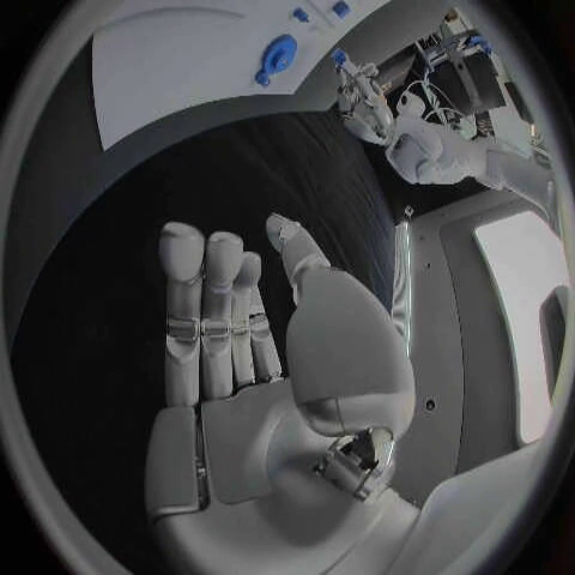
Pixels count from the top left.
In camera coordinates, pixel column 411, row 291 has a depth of 1.7 meters.
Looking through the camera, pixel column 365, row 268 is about 1.4 meters away.
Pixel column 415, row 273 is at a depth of 1.8 meters.
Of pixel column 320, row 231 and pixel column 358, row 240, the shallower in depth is pixel column 320, row 231.
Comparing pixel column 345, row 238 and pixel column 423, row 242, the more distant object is pixel column 423, row 242.
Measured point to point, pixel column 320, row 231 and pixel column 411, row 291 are 1.6 meters apart.
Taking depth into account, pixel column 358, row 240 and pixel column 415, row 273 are 1.2 meters apart.
